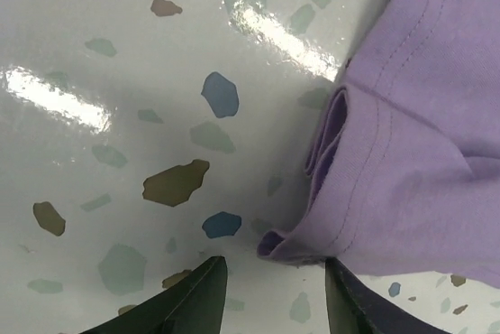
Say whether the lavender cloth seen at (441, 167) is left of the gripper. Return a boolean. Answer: false
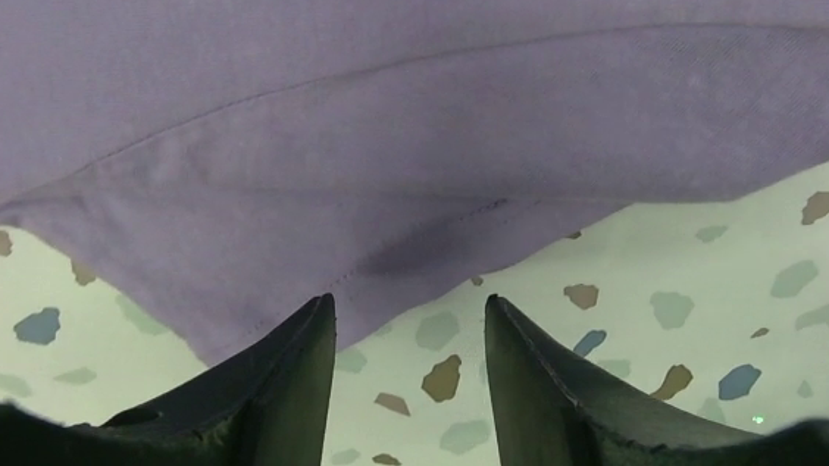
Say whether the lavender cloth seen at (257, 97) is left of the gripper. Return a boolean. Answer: true
